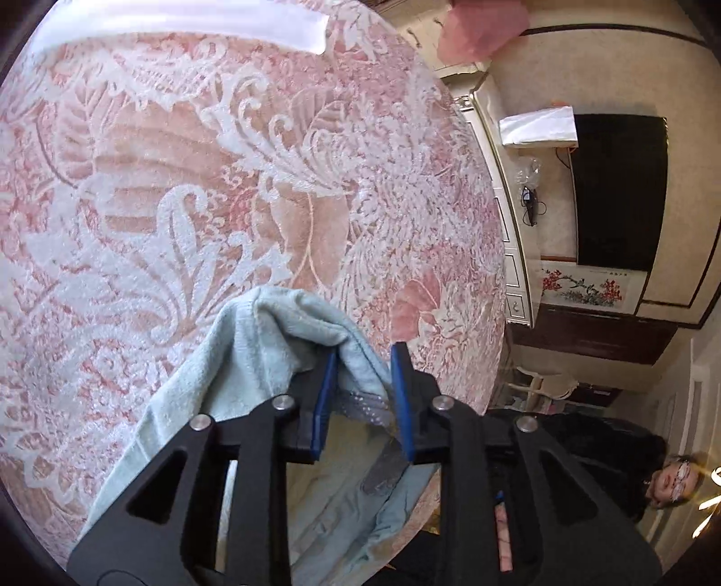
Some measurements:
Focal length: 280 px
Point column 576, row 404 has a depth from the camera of 299.7 cm.
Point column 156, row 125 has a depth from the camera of 8.1 cm.
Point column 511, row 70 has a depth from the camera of 102.2 cm.
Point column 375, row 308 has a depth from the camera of 18.9 cm.
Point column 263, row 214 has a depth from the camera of 12.7 cm.
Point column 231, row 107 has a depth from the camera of 10.5 cm.
